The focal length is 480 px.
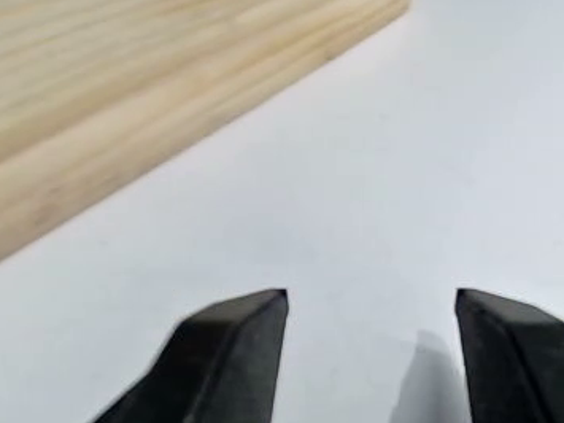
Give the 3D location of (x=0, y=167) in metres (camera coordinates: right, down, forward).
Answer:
(-0.061, -0.009, 0.121)

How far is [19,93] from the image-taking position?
0.416 ft

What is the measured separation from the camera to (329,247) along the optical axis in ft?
0.394

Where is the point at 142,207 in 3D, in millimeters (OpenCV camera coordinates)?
(-36, 0, 134)

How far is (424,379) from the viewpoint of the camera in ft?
0.301

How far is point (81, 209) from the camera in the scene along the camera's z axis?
0.443 ft

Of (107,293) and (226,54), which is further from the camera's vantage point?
(226,54)

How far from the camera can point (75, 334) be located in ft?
0.340

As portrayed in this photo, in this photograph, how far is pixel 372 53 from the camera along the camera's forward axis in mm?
199

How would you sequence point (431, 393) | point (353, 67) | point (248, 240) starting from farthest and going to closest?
1. point (353, 67)
2. point (248, 240)
3. point (431, 393)

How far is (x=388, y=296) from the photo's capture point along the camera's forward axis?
108mm

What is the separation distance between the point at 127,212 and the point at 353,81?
3.72 inches

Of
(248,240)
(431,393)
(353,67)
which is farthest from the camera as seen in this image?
(353,67)

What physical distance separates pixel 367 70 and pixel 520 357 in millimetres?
146

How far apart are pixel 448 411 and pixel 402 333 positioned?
1.9cm

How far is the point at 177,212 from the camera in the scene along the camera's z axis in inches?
5.20

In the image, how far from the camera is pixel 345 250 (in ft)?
0.392

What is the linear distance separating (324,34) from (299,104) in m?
0.036

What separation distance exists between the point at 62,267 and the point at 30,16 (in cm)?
7.9

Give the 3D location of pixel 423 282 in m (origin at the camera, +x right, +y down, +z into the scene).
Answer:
(0.034, 0.017, 0.111)

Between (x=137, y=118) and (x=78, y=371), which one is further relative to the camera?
(x=137, y=118)

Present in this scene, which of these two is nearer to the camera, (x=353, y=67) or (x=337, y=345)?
(x=337, y=345)

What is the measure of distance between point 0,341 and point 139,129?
0.211ft
